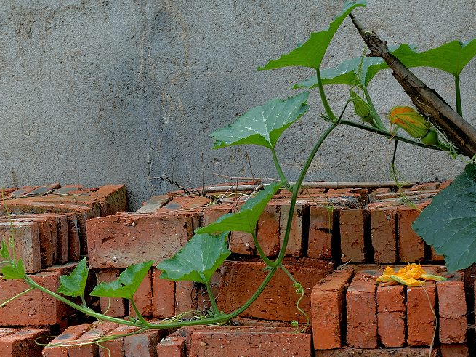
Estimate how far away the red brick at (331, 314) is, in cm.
210.5
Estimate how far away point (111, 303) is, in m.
2.773
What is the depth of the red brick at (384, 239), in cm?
247.1
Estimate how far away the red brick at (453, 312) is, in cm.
202.7
